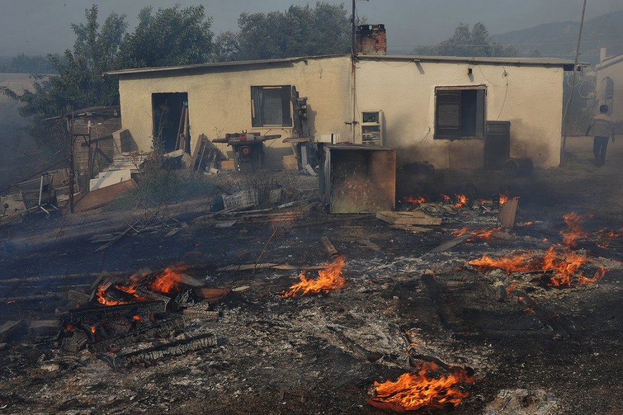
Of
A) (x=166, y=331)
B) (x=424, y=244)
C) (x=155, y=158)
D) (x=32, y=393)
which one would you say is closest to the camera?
(x=32, y=393)

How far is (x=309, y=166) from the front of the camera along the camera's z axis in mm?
15406

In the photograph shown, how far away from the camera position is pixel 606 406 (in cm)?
398

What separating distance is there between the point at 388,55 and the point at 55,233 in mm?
9950

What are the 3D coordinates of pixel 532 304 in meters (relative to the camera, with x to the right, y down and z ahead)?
(2.54, 1.12, 5.89)

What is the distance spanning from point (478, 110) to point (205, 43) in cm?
1572

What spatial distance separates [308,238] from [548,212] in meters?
5.02

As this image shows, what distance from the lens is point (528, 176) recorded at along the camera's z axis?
47.5 feet

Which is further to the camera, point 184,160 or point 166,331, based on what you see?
point 184,160

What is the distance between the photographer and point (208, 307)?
604 centimetres

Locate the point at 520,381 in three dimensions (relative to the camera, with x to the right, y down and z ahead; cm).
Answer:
(178, 148, 438)

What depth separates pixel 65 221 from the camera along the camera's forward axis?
38.4ft

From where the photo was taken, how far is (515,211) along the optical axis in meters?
9.25

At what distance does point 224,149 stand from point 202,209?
17.9 feet

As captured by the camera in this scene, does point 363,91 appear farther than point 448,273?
Yes

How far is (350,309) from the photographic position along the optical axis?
6.00 meters

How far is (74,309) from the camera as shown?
6027 millimetres

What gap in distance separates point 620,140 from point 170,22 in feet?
67.9

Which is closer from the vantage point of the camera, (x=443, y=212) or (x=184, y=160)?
(x=443, y=212)

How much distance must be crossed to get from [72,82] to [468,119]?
15350 mm

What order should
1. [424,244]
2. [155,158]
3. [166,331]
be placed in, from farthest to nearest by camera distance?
[155,158], [424,244], [166,331]

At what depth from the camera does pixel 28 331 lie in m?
5.66

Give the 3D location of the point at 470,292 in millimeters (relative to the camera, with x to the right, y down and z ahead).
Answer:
(1964, 1052, 6352)
